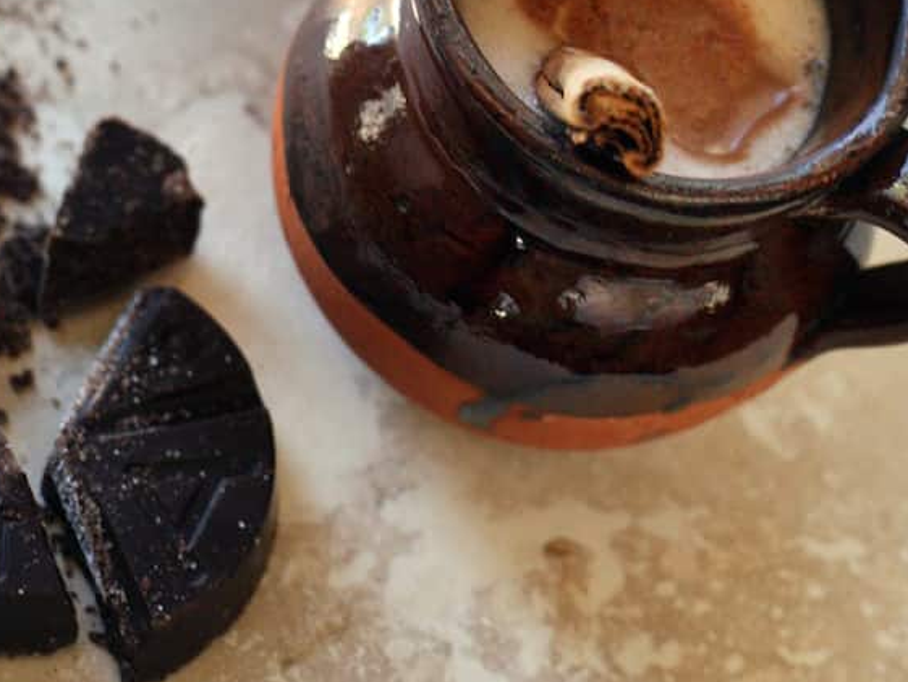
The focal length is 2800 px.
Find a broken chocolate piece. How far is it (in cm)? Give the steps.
Position in the image: (167, 485)
Edges: (164, 674), (167, 290)
Size in the image = √((167 - 164)² + (674 - 290)²) = 384 px
True size ≈ 5.9 cm
Distance = focal length · true size / size in the image = 2800 · 5.9 / 384 = 43.0 cm
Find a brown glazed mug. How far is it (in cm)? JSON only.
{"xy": [572, 232], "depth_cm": 40.9}
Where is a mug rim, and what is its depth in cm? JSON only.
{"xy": [530, 123], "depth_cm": 39.8}
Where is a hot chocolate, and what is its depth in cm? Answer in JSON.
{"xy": [657, 4], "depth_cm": 44.4}
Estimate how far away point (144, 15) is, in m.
0.500
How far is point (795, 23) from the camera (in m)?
0.443
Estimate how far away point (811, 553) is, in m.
0.460
